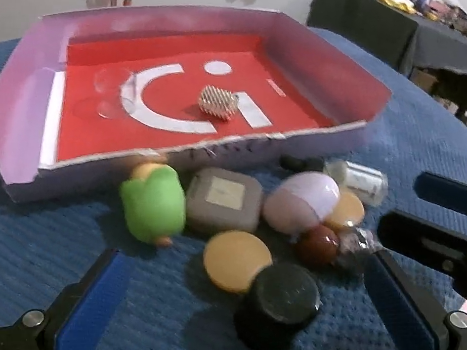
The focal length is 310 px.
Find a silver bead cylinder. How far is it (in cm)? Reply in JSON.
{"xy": [215, 101], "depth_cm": 28.1}
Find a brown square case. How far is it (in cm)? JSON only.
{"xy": [225, 200], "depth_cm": 19.6}
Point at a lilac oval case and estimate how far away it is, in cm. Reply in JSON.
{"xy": [300, 206], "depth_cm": 17.8}
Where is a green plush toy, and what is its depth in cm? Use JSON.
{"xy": [153, 206], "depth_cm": 16.3}
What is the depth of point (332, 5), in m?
1.413
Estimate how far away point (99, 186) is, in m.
0.191
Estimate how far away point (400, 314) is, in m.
0.078
